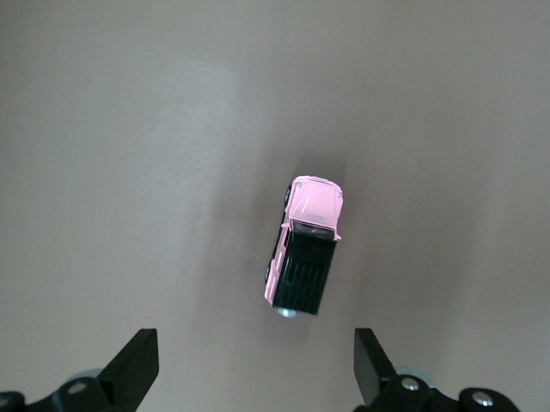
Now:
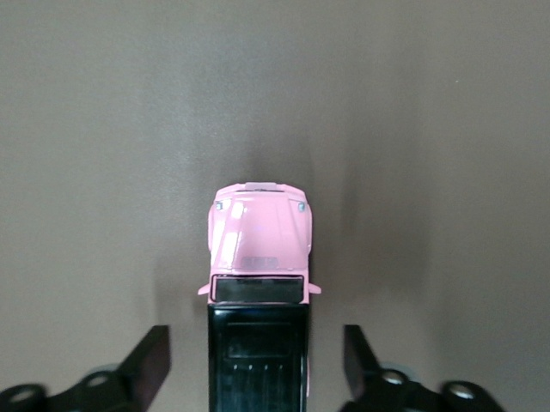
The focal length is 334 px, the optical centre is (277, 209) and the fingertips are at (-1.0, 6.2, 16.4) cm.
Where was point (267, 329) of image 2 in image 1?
[314, 248]
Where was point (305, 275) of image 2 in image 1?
[335, 229]
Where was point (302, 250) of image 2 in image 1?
[335, 216]
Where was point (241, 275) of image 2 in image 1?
[305, 222]
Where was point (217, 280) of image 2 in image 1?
[294, 222]
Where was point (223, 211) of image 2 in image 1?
[301, 188]
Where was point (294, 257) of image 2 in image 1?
[331, 219]
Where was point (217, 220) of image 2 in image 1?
[297, 192]
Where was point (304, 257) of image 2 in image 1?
[335, 220]
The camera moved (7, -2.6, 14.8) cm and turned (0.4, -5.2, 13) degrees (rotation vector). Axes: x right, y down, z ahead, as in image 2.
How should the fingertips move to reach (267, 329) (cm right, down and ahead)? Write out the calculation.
In image 1: (314, 248)
Lens distortion: small
With the camera's turn undone = (314, 248) rotated by (-0.4, 5.2, -13) degrees = (353, 238)
Parallax in y = 238 - 329 = -91 px
Pixels from centre = 238 - 209 = 29 px
Depth = (focal length * move down - pixels from centre * move ahead) / parallax = (334 * (-2.6) - 29 * 14.8) / (-91) = (-868.4 - 429.2) / (-91) = -1297.6 / (-91) = 14.3 cm
Right of the camera = (x - centre x) * depth / focal length = (267 - 277) * 14.3 / 334 = -0.4 cm
Down from the camera = (y - centre y) * depth / focal length = (329 - 209) * 14.3 / 334 = 5.1 cm
From the fingertips = (right, down, depth) - fingertips = (-0.4, 5.1, 14.3) - (-1.0, 6.2, 16.4) = (0.6, -1.1, -2.1) cm
Between the fingers? maybe
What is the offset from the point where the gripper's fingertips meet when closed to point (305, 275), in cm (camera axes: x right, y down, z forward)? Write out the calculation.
In image 1: (335, 229)
Lens distortion: small
With the camera's turn undone = (335, 229) rotated by (-0.4, 5.2, -13) degrees = (370, 214)
Parallax in x = 370 - 305 = 65 px
Pixels from centre = 370 - 277 = 93 px
Depth = (focal length * move right - pixels from centre * move ahead) / parallax = (334 * 7 - 93 * 14.8) / 65 = (2338 - 1376.4) / 65 = 961.6 / 65 = 14.8 cm
Right of the camera = (x - centre x) * depth / focal length = (305 - 277) * 14.8 / 334 = 1.2 cm
Down from the camera = (y - centre y) * depth / focal length = (275 - 209) * 14.8 / 334 = 2.9 cm
From the fingertips = (right, down, depth) - fingertips = (1.2, 2.9, 14.8) - (-1.0, 6.2, 16.4) = (2.2, -3.3, -1.6) cm
Between the fingers? no
